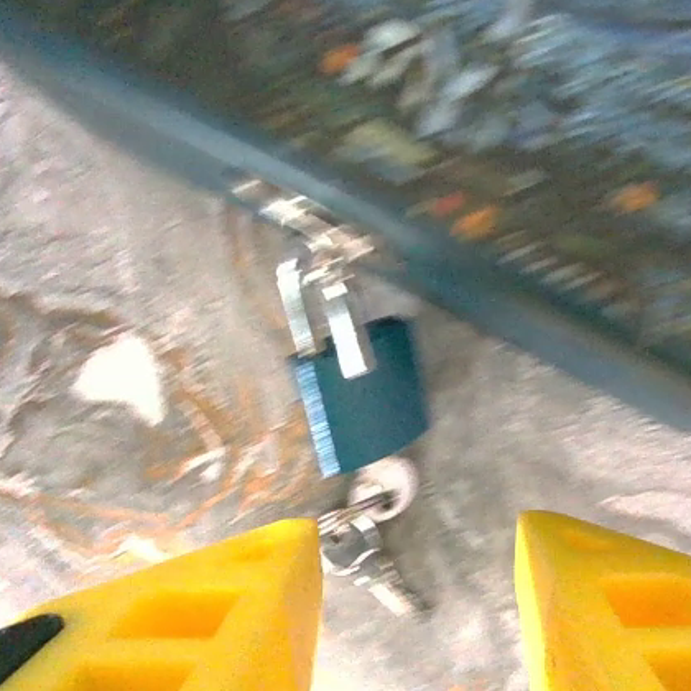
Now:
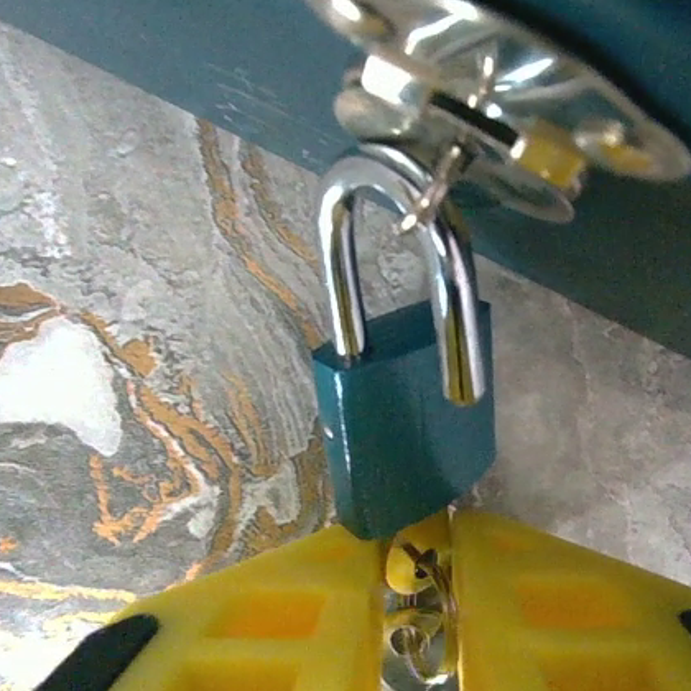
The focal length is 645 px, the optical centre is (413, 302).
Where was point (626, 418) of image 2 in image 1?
[509, 410]
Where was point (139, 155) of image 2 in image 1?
[183, 226]
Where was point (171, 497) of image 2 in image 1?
[195, 453]
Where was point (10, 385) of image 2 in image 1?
[95, 376]
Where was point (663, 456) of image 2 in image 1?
[533, 440]
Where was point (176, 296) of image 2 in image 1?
[204, 319]
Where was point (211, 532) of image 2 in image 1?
[219, 478]
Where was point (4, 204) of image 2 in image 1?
[96, 258]
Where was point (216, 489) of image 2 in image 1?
[224, 449]
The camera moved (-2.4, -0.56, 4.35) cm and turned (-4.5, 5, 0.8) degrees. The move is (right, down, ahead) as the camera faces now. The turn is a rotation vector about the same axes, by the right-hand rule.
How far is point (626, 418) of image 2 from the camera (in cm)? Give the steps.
In image 1: (509, 410)
Lens distortion: small
Without the rotation = (509, 410) rotated by (4.5, -5, -0.8) degrees = (452, 357)
Shift in x = 452 - 626 = -174 px
Pixels from centre = 452 - 413 = 39 px
Depth = (focal length * move right - pixels from centre * move ahead) / shift = (645 * (-2.4) - 39 * 4.35) / (-174) = (-1548 - 169.65) / (-174) = -1717.65 / (-174) = 9.9 cm
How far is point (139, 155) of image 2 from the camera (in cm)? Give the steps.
In image 1: (183, 226)
Lens distortion: small
Without the rotation = (183, 226) rotated by (4.5, -5, -0.8) degrees = (112, 174)
Shift in x = 112 - 139 = -27 px
Pixels from centre = 112 - 413 = -301 px
Depth = (focal length * move right - pixels from centre * move ahead) / shift = (645 * (-2.4) - (-301) * 4.35) / (-27) = (-1548 - (-1309.35)) / (-27) = -238.65 / (-27) = 8.8 cm
